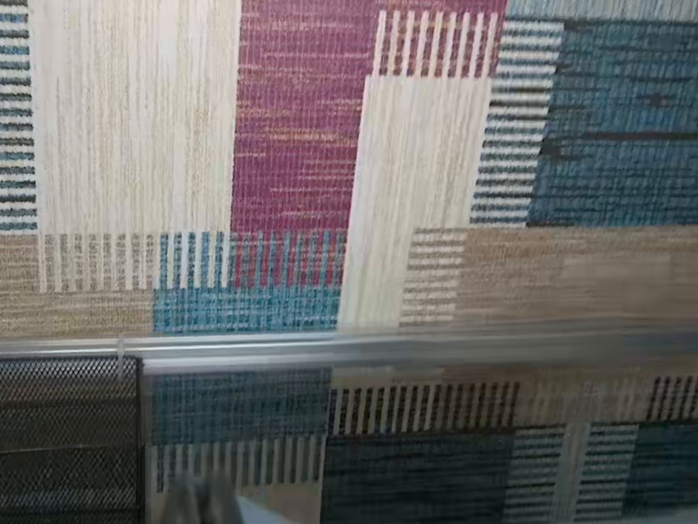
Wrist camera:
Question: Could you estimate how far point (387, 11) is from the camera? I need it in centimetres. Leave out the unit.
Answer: 55.6

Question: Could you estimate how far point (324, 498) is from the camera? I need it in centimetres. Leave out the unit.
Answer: 75.4

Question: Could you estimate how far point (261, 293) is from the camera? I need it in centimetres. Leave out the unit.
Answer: 61.9

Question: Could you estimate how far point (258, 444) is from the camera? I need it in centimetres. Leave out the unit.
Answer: 69.3

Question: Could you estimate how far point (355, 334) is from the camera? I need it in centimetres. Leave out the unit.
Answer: 67.1

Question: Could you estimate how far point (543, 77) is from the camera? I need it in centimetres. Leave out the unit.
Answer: 64.7

